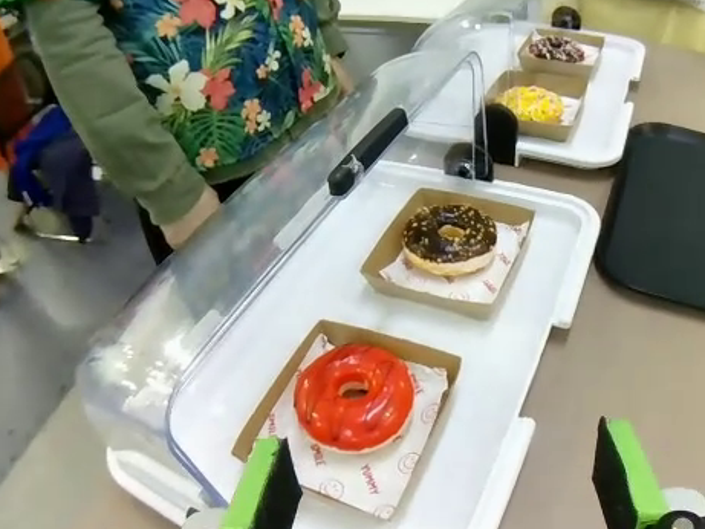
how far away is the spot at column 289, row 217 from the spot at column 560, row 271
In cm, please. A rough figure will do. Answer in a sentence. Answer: Going straight from the spot at column 560, row 271 to the spot at column 289, row 217 covers 30 cm.
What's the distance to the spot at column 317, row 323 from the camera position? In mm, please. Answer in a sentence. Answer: The spot at column 317, row 323 is at a depth of 486 mm.
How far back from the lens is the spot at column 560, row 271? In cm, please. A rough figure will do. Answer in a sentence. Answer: The distance between the lens and the spot at column 560, row 271 is 52 cm.
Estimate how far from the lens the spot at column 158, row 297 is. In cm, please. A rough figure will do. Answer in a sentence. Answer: The spot at column 158, row 297 is at a depth of 34 cm.
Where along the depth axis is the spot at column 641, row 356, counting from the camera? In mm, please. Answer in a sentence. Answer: In this image, the depth of the spot at column 641, row 356 is roughly 435 mm.
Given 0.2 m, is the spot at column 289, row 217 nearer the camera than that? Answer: no
